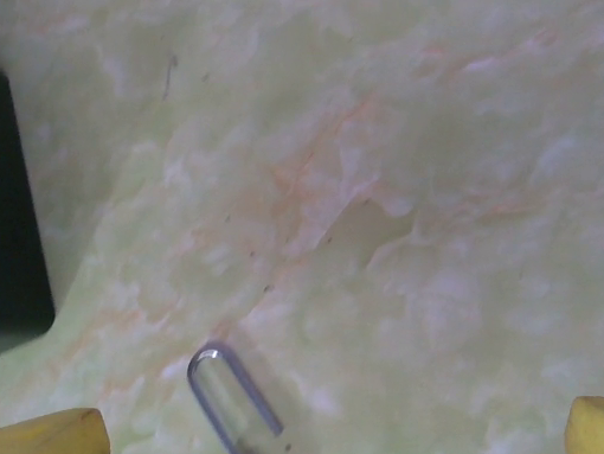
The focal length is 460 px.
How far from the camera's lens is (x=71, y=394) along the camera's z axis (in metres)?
0.239

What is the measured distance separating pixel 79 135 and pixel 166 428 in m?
0.171

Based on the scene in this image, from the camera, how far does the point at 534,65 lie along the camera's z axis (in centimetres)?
20.7

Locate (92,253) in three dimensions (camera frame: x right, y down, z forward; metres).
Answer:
(-0.113, 0.014, 0.254)

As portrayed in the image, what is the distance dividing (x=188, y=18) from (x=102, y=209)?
0.118 m

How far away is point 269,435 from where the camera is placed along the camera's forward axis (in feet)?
0.675

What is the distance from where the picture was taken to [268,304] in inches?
8.64

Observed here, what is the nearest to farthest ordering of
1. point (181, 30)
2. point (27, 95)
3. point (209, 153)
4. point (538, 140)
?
point (538, 140), point (209, 153), point (181, 30), point (27, 95)

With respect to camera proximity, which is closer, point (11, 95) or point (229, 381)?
point (229, 381)

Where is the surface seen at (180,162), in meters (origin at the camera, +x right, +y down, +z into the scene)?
(-0.064, -0.034, 0.250)

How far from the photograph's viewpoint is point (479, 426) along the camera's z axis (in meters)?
0.182

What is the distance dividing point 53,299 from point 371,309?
17.3 cm

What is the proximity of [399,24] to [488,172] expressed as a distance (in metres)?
0.089

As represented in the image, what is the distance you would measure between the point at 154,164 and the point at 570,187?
0.205m

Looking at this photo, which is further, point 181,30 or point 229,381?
point 181,30

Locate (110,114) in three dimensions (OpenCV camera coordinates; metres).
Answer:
(-0.109, -0.064, 0.271)

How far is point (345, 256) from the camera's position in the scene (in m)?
0.213

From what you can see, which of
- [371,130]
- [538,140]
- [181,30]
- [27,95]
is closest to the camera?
[538,140]

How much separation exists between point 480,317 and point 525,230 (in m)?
0.042

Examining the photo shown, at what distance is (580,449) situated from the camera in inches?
3.32

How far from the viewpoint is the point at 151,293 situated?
239 millimetres

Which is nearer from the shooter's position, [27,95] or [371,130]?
[371,130]

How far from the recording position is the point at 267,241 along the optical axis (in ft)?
0.743
